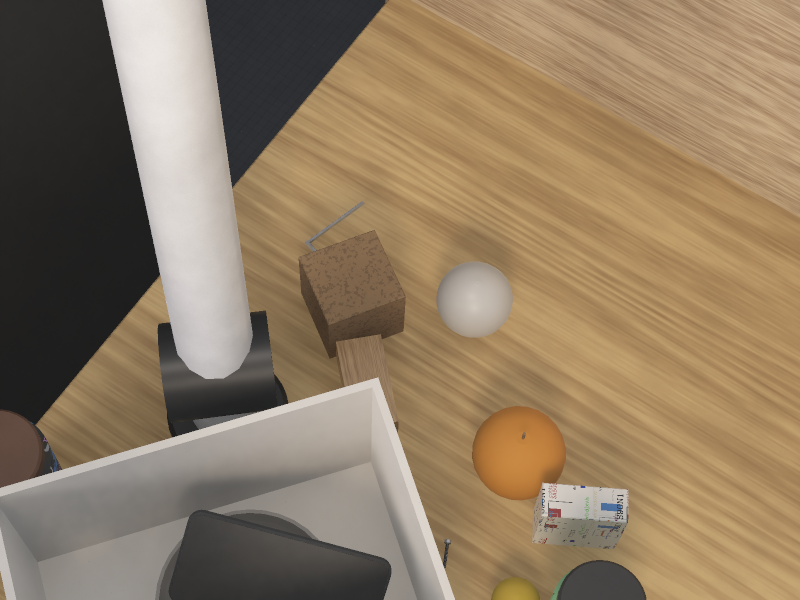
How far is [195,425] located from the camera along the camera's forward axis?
1.269 metres

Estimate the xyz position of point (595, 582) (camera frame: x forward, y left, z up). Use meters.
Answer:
(1.106, -0.142, -0.206)

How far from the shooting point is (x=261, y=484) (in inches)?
49.42

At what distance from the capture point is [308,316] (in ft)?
4.440

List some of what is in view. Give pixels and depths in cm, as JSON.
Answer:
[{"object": "hex key", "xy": [331, 225], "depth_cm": 138.9}, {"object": "ball", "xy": [474, 299], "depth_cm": 129.4}]

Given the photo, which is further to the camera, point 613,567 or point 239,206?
point 239,206

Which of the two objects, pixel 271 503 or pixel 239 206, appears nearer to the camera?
pixel 271 503

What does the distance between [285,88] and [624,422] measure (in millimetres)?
1149

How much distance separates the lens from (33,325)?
1874 millimetres

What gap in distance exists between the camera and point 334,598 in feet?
3.843

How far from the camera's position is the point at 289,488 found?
4.202 ft

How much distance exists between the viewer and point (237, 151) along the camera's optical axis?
226.7cm

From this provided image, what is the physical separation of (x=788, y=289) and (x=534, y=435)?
30.6 cm

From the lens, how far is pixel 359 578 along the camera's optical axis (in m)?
1.168

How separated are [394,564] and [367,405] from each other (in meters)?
0.161

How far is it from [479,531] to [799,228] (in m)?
0.420

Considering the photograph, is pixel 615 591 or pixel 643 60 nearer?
pixel 615 591

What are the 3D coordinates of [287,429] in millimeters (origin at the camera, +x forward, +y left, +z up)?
(1163, 86, -99)
